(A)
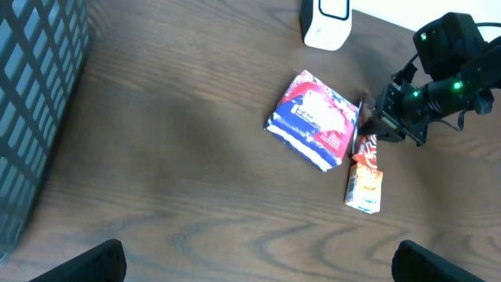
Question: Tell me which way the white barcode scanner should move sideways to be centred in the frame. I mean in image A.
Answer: Left

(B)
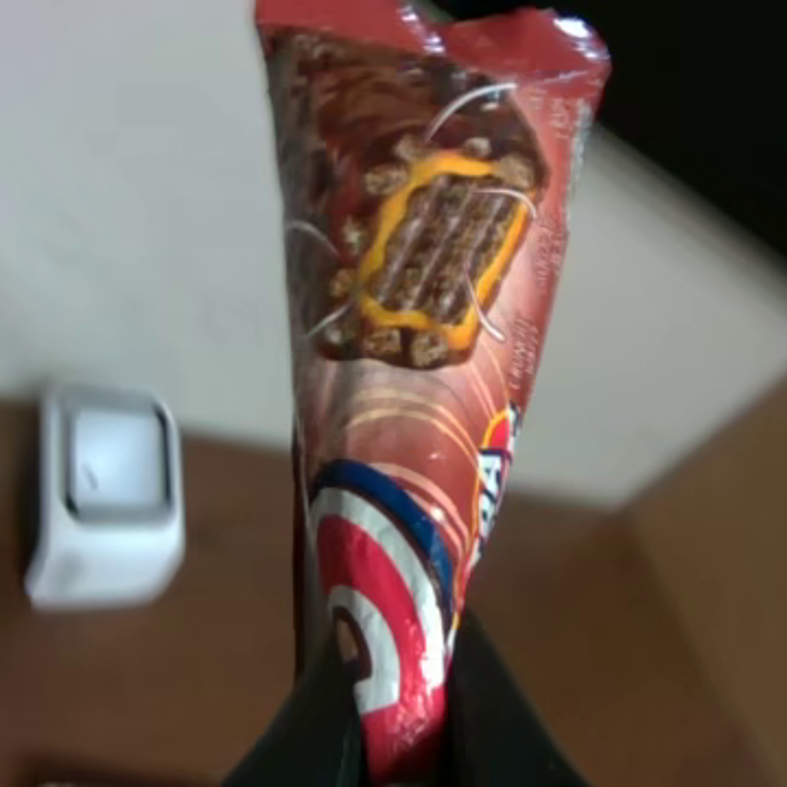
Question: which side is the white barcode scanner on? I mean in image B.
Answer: Left

